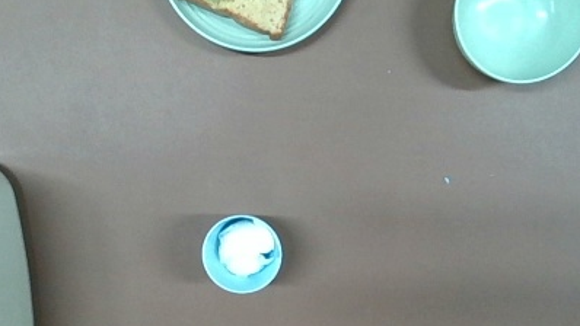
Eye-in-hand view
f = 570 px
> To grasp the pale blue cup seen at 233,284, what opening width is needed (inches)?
3.2 inches
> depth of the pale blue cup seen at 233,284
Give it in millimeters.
562 millimeters
